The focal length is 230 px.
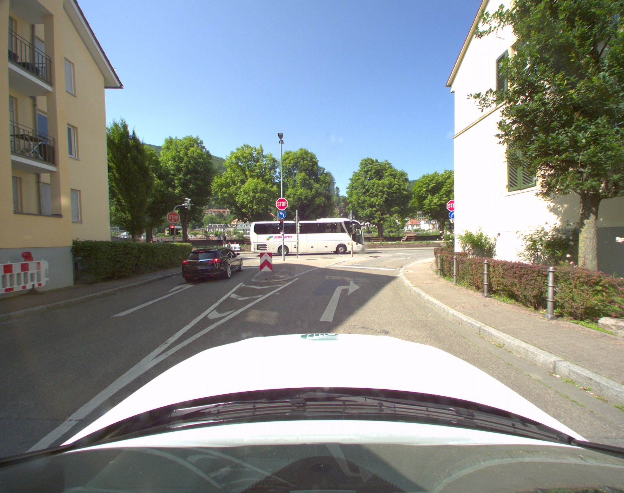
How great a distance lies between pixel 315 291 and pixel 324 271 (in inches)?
192

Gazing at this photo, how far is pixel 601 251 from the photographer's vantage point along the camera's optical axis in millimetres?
6142

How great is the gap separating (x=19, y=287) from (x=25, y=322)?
9.64ft

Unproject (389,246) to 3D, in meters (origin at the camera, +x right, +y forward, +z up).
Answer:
(11.00, 34.89, -0.25)

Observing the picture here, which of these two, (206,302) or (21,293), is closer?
(206,302)

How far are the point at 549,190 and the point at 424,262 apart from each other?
9.93 m

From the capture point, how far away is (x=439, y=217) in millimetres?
45053

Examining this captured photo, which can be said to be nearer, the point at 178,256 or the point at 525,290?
the point at 525,290

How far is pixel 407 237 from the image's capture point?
37544 mm

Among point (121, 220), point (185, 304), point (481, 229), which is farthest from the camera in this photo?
point (121, 220)

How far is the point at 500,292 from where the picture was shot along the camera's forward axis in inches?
216

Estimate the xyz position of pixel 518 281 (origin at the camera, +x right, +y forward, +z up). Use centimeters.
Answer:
(417, 481, -73)

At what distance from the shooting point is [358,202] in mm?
39800

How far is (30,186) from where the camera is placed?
869 centimetres

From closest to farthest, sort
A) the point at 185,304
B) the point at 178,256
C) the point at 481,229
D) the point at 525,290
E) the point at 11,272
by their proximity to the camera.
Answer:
the point at 525,290
the point at 185,304
the point at 11,272
the point at 481,229
the point at 178,256

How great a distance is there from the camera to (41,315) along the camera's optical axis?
5722 mm

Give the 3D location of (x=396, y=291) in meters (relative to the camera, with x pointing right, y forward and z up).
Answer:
(2.51, 7.33, -1.44)

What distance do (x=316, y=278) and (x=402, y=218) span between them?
33.9m

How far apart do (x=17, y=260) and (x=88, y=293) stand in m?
2.14

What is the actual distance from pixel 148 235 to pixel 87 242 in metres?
32.2

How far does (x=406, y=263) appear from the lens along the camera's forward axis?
52.7ft

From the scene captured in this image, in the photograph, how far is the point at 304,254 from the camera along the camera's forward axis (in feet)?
84.8
